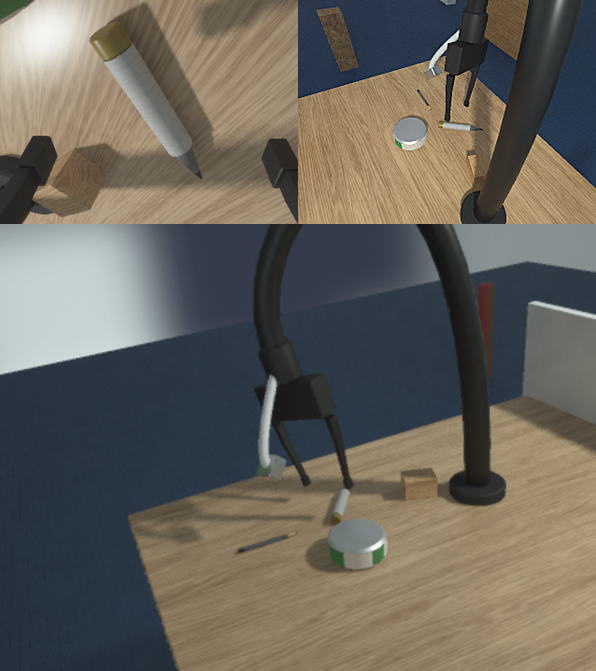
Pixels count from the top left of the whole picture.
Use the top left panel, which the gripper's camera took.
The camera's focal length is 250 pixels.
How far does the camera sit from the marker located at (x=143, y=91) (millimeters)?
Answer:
129 millimeters
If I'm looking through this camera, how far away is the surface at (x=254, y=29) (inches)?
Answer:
4.1 inches
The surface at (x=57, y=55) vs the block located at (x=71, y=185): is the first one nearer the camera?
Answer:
yes
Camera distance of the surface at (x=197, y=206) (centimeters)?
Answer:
22.8 centimeters
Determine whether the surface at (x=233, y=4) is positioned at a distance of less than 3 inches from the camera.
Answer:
no
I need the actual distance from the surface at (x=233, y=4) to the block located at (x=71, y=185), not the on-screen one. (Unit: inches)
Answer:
7.0 inches
